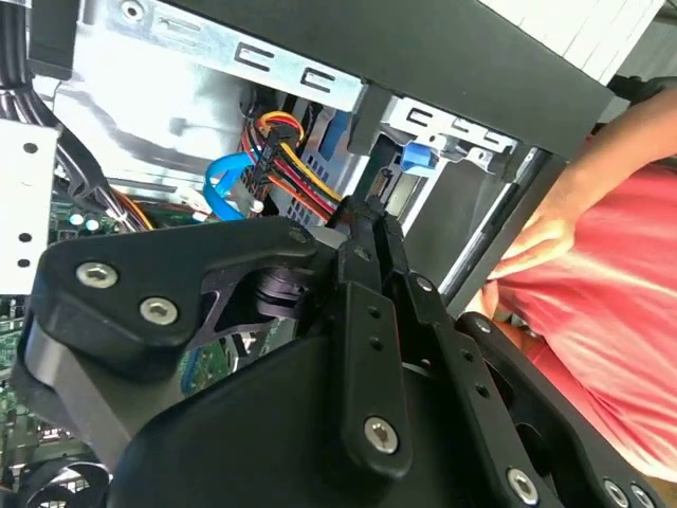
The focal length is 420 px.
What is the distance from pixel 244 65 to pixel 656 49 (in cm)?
209.0

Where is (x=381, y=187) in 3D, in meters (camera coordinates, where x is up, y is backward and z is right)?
(0.030, -0.198, 0.021)

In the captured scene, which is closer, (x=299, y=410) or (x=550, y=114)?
(x=299, y=410)

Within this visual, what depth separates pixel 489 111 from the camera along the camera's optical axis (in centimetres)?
17.1

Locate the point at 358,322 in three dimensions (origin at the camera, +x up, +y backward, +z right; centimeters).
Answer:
(-1.4, -8.5, 0.4)

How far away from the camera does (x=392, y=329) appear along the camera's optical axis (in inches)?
3.49

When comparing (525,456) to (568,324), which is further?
(568,324)

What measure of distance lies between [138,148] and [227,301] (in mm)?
233

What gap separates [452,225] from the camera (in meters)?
0.252

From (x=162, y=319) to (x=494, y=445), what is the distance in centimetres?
5.9

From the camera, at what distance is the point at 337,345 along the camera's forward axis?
0.262 feet

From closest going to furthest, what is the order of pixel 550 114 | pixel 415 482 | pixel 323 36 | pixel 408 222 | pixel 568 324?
1. pixel 415 482
2. pixel 323 36
3. pixel 550 114
4. pixel 408 222
5. pixel 568 324

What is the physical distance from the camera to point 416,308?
0.361 feet

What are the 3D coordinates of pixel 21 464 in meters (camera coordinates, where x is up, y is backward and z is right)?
(-0.171, -0.336, -0.255)

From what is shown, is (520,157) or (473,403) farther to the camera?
(520,157)

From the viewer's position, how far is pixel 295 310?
112mm

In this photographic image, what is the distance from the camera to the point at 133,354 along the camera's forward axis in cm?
6.4

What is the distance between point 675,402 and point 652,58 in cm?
158.5

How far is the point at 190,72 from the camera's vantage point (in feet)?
0.896

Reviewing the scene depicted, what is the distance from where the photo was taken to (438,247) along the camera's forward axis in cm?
26.2

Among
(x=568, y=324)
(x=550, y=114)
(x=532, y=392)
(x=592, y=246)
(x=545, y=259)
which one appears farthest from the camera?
(x=568, y=324)

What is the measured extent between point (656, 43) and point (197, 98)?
198.0 centimetres

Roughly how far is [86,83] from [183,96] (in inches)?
2.24
